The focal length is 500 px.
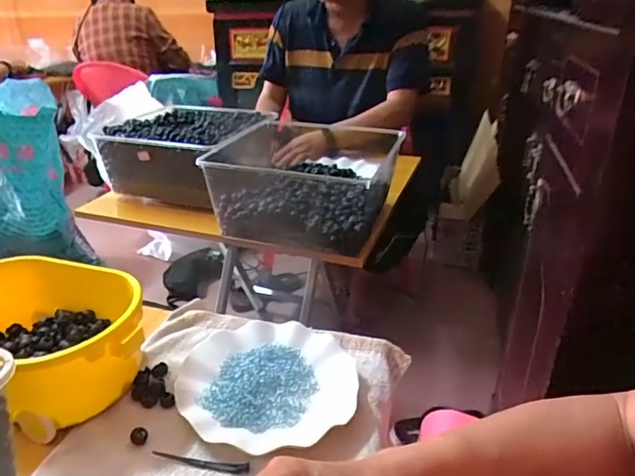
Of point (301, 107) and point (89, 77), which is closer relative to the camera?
point (301, 107)

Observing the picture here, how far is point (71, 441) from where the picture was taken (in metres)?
0.459

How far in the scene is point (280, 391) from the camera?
0.519 m

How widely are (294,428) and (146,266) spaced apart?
1541 mm

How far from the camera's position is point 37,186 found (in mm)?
1488

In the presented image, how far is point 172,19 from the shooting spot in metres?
2.568

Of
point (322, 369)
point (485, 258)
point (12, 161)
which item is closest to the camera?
point (322, 369)

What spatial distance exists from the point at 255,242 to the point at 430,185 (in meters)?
1.031

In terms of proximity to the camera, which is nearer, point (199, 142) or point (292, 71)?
point (199, 142)

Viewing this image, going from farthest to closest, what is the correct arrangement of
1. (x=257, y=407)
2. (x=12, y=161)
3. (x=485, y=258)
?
(x=485, y=258)
(x=12, y=161)
(x=257, y=407)

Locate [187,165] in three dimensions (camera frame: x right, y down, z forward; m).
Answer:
(-0.258, -0.145, 0.981)

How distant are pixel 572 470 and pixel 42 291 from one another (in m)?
0.577

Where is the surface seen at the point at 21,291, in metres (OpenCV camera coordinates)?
(-0.359, 0.064, 0.583)

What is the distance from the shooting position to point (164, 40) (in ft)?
7.063

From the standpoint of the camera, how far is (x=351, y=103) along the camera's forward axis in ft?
5.224

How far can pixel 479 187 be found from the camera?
170.4 centimetres

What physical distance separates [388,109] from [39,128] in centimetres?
102.7

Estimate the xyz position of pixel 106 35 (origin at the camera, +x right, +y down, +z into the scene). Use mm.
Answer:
(-845, -810, 1948)

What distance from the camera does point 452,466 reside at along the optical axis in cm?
36.1

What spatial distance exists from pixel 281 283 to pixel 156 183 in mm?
766

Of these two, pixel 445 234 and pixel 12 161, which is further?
pixel 445 234

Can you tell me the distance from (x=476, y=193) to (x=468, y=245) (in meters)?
0.210

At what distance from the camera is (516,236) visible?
1807mm
